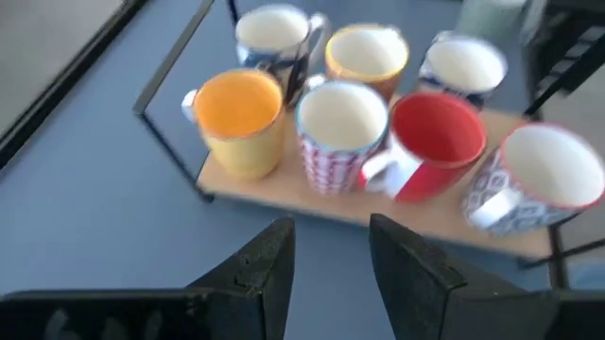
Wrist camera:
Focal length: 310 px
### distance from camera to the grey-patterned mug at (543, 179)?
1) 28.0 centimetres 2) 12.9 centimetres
1)

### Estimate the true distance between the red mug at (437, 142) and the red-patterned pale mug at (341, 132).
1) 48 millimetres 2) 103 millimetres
2)

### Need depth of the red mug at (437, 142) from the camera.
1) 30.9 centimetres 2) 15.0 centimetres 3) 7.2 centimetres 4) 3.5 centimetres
1)

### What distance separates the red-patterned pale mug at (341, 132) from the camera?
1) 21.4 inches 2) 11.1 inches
2)

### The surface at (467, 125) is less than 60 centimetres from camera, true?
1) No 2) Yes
2)

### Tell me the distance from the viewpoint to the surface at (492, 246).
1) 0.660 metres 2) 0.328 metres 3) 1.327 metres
2)

